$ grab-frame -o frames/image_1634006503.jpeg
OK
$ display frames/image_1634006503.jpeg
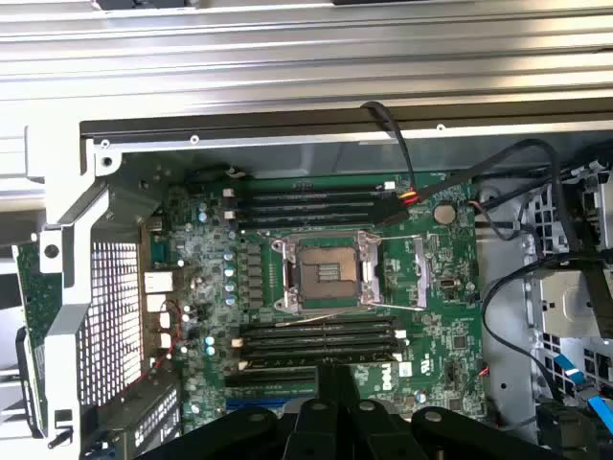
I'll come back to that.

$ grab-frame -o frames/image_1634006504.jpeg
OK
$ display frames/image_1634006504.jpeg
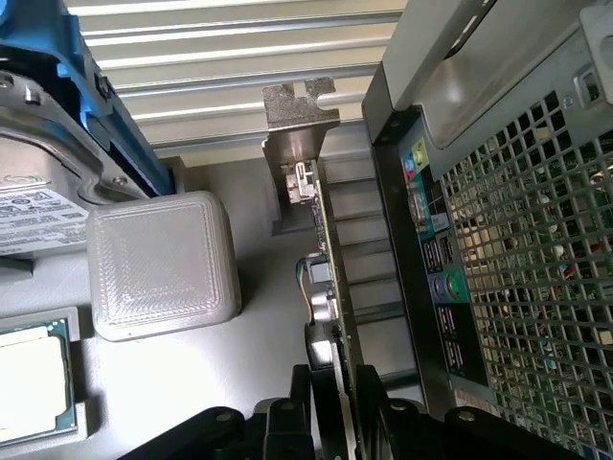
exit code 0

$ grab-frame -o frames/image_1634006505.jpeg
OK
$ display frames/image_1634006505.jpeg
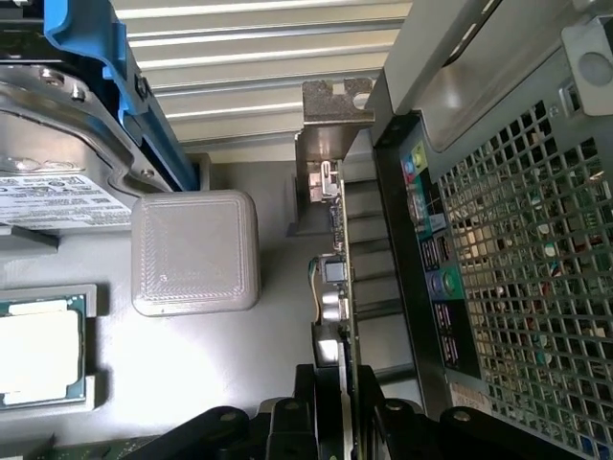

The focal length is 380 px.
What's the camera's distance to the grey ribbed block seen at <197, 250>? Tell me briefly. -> It's roughly 3.4 inches from the lens.
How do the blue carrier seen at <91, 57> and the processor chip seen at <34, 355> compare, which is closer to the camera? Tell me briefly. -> The closer one is the blue carrier.
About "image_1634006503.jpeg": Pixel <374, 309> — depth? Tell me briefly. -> Depth: 13.9 inches.
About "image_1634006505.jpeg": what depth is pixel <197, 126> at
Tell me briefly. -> Looks like 9.7 inches.
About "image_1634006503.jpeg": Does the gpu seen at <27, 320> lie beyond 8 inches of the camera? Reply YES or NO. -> YES
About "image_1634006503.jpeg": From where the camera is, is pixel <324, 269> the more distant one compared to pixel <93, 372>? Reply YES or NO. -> YES
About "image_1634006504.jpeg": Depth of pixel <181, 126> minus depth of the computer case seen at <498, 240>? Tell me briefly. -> Around 3.6 inches, I think.
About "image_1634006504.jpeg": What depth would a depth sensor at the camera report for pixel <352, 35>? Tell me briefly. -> Close to 10.2 inches.
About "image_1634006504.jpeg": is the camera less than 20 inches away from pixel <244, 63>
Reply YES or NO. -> YES
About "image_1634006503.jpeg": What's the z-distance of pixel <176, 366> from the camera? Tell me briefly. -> 13.9 inches or so.
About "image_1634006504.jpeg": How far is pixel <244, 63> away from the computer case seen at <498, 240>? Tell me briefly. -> About 7.6 inches, straight-line.
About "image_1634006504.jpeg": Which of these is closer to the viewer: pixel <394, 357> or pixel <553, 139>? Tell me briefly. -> Pixel <553, 139>.
